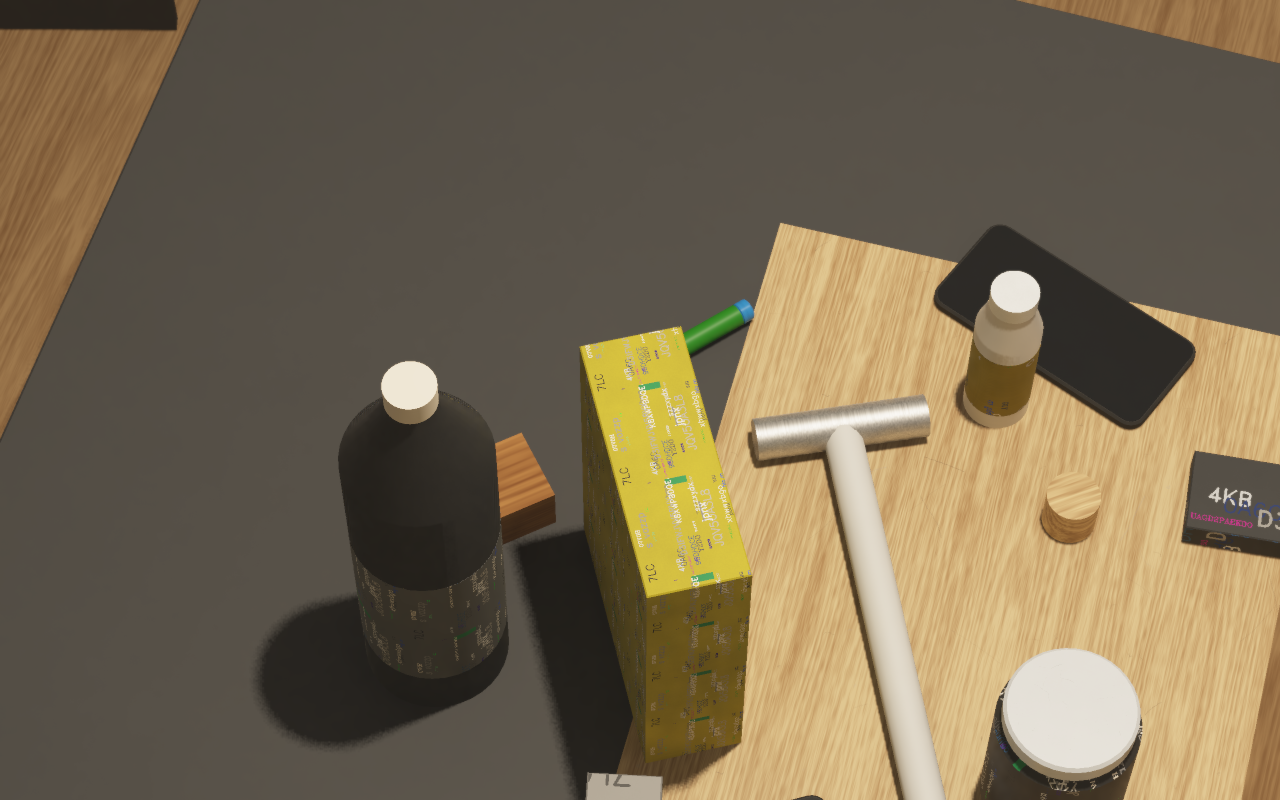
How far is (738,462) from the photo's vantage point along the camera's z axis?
2.177 metres

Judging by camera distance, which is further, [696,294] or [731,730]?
[696,294]

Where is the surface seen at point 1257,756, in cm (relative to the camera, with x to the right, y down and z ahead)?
(52.9, 30.5, 295.1)

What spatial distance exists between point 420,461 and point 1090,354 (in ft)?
1.751

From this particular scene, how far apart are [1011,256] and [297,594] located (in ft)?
1.690

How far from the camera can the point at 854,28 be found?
2.350 m

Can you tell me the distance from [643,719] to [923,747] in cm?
16.9

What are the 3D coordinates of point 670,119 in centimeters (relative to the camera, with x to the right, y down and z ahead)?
(2.0, -18.8, 231.2)

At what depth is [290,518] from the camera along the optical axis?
2.158 meters

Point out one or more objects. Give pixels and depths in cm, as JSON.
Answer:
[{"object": "hammer", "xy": [870, 557], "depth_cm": 211.5}, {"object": "box", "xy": [664, 543], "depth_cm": 189.8}]

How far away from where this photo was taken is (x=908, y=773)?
6.708 ft

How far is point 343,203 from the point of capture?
7.471 ft

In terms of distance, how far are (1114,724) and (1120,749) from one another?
1.6cm

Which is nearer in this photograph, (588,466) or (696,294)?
(588,466)

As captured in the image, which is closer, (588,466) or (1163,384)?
(588,466)

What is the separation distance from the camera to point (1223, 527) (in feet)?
6.994

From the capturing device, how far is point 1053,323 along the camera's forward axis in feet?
7.283

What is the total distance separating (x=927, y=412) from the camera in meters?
2.166
